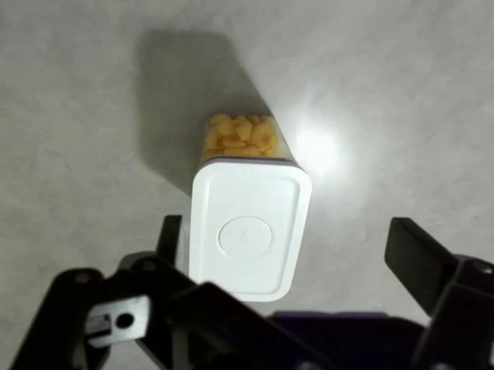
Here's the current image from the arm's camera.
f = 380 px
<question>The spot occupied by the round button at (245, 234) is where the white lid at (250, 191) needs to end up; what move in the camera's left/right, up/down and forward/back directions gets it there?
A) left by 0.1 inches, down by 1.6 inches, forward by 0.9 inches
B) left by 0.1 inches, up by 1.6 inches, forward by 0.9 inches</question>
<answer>A</answer>
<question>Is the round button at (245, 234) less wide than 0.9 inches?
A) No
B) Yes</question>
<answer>A</answer>
